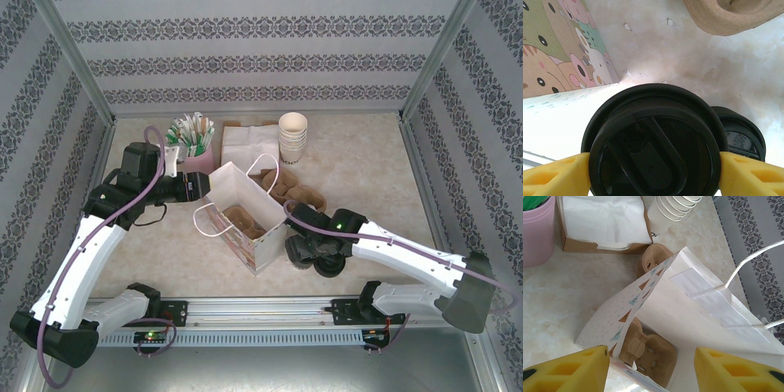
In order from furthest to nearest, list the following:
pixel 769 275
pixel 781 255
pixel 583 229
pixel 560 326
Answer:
1. pixel 769 275
2. pixel 781 255
3. pixel 583 229
4. pixel 560 326

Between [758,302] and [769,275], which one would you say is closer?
[769,275]

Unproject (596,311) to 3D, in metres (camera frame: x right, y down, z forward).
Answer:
(-0.113, 0.034, 0.335)

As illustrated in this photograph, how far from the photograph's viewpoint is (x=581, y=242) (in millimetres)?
320

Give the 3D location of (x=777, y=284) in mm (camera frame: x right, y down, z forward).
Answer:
(525, -44, 654)

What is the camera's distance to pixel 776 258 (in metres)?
0.645

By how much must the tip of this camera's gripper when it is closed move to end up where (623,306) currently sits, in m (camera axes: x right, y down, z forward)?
(-0.032, -0.022, 0.091)

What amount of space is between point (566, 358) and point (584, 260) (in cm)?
33.4

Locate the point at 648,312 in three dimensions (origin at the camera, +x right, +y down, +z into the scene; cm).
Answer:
(-0.5, 3.2, 30.7)

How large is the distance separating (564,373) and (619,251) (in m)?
0.366

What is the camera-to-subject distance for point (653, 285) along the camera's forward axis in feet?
0.496

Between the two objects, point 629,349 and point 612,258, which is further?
point 612,258

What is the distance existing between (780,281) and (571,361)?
0.810 m

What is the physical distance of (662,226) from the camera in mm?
430

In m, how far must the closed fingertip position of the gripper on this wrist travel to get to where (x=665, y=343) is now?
0.293

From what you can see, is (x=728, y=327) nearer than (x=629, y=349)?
Yes

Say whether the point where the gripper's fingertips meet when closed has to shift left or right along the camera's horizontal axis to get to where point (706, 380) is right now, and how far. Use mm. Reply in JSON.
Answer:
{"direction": "right", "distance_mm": 26}

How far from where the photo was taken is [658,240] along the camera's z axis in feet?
1.654

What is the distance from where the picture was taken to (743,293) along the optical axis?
2.292 ft

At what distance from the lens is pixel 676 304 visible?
23.9cm

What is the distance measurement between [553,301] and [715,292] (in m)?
0.299

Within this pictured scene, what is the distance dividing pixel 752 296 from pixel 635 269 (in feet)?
1.984

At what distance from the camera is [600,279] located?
37.8 cm

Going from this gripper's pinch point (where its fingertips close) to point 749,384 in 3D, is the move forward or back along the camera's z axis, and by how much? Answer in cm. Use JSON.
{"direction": "back", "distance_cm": 3.6}

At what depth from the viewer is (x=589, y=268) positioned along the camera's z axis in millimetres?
370

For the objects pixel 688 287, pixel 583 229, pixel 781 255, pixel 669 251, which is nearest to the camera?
pixel 688 287

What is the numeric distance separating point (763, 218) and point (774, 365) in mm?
683
